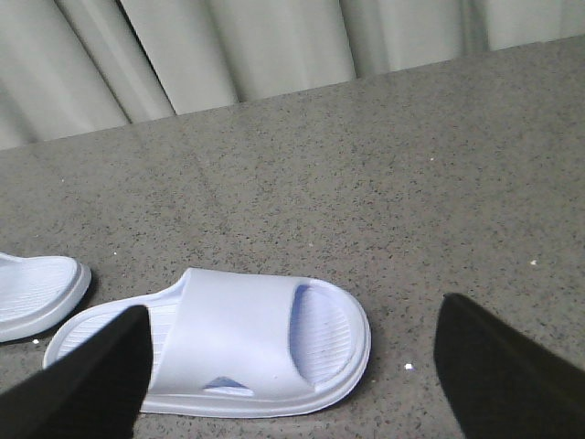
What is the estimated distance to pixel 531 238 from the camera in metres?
0.338

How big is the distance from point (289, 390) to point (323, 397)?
0.82 inches

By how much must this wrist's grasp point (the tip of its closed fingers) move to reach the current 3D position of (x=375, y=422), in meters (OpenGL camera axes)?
(0.047, -0.095, -0.151)

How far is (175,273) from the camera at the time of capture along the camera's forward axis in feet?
1.334

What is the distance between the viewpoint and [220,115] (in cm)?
62.0

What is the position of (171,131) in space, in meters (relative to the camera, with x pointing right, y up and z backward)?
(-0.172, 0.109, -0.621)

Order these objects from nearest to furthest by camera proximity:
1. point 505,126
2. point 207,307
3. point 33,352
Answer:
point 207,307
point 33,352
point 505,126

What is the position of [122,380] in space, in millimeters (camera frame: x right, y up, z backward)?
(-37, -37, -97)

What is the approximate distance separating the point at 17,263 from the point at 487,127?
482 mm

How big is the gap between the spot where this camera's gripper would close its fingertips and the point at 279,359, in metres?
0.163

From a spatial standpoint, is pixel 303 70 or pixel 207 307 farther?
pixel 303 70

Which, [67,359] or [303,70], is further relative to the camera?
[303,70]

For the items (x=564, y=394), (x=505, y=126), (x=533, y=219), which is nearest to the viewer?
(x=564, y=394)

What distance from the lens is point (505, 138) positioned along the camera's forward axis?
43.1cm

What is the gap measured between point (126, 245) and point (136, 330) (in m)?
0.377

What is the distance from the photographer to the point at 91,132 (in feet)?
2.238

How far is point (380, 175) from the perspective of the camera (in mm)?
438

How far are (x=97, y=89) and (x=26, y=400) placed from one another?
0.648 metres

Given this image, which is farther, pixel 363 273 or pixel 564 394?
pixel 363 273

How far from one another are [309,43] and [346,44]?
49 mm

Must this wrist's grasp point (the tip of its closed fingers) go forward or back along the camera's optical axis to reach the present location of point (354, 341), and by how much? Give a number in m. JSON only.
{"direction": "forward", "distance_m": 0.164}

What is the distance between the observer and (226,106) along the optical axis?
2.084 ft

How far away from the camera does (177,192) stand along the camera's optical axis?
19.82 inches

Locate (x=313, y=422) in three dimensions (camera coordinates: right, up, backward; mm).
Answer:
(11, -131, -278)

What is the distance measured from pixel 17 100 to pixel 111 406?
2.403ft

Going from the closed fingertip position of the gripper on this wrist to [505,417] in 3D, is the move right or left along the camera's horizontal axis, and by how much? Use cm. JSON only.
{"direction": "right", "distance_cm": 3.9}

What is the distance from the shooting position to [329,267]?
14.43 inches
